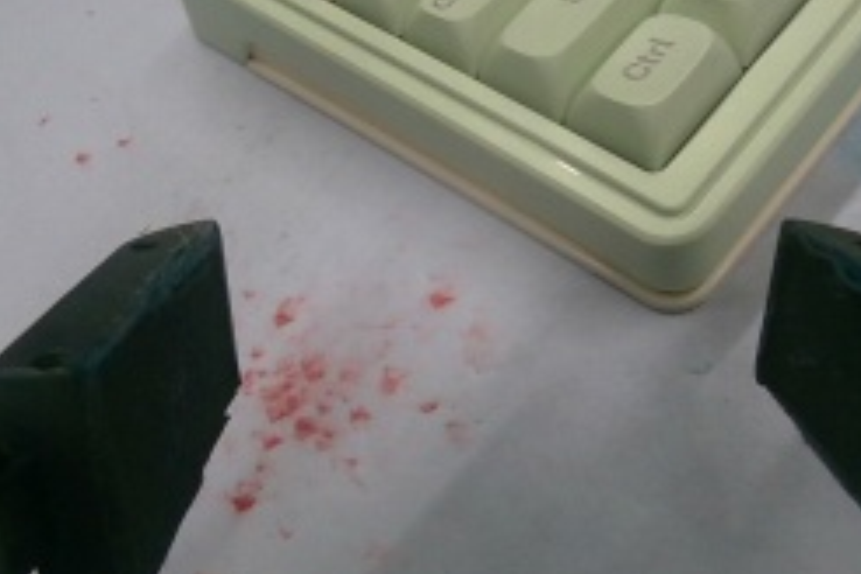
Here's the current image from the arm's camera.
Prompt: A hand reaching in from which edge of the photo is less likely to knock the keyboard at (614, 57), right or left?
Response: Left.

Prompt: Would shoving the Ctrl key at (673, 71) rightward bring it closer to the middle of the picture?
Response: No.

